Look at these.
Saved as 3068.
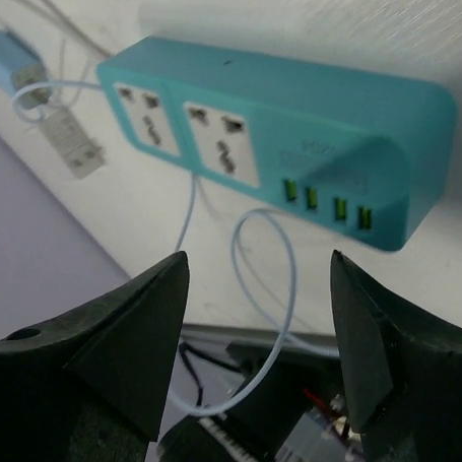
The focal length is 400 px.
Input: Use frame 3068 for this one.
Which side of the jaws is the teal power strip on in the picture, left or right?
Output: Right
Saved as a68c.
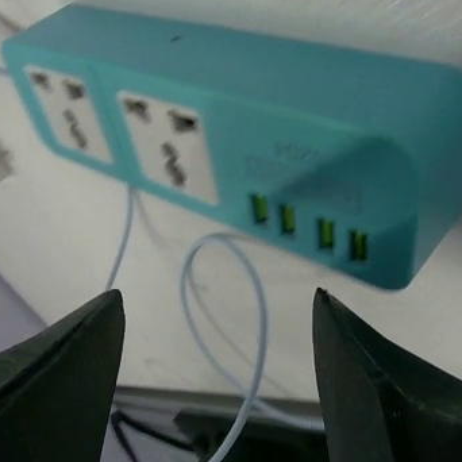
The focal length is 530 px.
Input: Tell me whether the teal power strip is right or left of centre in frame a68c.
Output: Right
